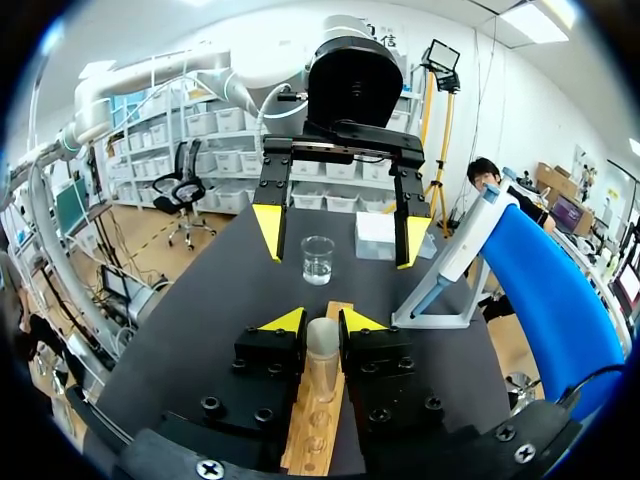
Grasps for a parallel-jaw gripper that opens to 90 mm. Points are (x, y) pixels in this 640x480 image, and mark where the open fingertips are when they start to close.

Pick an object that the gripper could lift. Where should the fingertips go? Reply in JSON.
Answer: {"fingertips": [[296, 256], [338, 257]]}

